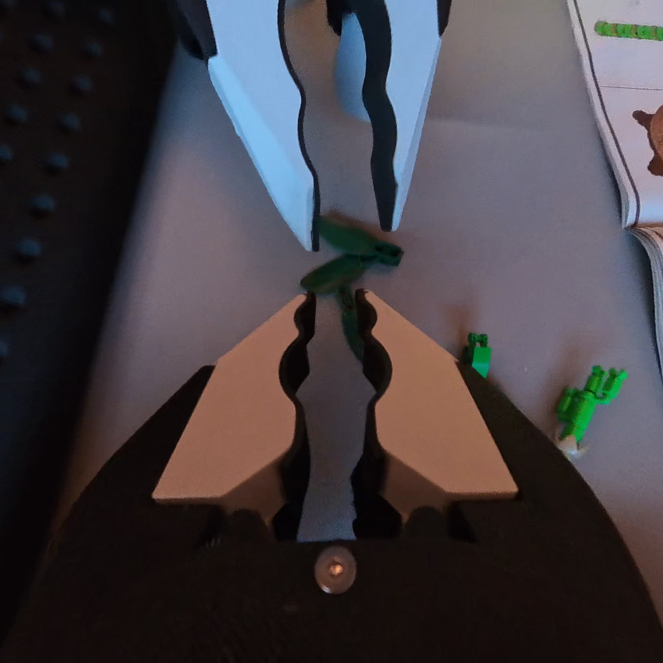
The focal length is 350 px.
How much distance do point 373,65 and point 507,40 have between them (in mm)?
175

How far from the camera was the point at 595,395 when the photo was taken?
0.161m

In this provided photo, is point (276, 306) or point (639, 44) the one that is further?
point (639, 44)

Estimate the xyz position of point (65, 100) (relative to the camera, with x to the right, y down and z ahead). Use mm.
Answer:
(-125, -109, 167)

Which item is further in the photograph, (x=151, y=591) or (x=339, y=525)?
(x=339, y=525)

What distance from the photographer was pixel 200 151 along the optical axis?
18.9 centimetres

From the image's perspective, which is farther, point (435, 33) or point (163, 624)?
point (435, 33)

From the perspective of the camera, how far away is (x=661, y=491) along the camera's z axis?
0.168 m

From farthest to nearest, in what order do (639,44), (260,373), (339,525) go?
(639,44) → (339,525) → (260,373)

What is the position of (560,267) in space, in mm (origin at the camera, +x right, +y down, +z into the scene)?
(127, -36, 190)

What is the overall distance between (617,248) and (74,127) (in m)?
0.288

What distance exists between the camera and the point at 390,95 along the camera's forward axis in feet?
0.374

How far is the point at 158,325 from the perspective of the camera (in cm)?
16.9

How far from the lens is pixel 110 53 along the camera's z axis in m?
0.174

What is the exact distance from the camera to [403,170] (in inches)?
4.93

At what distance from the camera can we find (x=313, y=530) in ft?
0.508

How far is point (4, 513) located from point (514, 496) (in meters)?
0.170

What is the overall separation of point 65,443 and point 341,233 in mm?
154

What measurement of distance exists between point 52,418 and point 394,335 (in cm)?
14.1

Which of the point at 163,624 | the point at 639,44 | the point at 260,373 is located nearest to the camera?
the point at 163,624

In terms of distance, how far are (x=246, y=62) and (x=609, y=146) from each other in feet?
0.733

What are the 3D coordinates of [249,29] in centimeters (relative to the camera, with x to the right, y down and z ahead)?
(-2.2, -8.3, 9.5)

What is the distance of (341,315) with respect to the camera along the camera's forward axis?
0.176 metres
